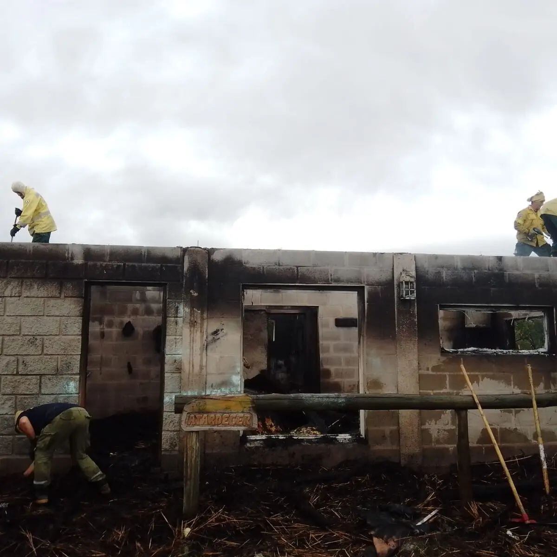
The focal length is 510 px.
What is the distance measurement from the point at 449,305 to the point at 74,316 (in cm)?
464

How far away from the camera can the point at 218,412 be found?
4.41 meters

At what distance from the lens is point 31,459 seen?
5.68 meters

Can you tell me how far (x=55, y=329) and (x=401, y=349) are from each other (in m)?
4.16

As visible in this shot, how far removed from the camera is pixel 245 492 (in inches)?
208

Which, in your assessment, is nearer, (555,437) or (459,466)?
(459,466)

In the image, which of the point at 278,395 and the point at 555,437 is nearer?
the point at 278,395

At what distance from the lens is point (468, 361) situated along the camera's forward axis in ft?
21.1

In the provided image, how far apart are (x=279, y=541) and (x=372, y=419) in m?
2.24

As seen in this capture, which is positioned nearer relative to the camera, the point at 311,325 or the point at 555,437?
the point at 555,437

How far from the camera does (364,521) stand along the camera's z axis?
4.62 metres

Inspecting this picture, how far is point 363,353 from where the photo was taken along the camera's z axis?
6.35 m

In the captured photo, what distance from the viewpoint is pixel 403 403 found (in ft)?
15.4

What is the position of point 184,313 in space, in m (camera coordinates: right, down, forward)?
(-1.12, 0.42, 6.11)

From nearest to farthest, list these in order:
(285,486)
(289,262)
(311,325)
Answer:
(285,486) < (289,262) < (311,325)

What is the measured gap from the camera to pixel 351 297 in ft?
35.0

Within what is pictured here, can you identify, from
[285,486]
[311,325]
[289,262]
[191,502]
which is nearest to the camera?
[191,502]

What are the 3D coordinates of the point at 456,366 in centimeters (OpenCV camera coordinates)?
(222, 111, 639)

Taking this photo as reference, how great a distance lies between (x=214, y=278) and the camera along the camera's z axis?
6.22m

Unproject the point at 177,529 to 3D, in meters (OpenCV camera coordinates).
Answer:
(-0.87, 2.16, 4.40)

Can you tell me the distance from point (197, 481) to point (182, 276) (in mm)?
2501

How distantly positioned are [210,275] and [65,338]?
1830 millimetres

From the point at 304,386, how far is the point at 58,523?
765cm
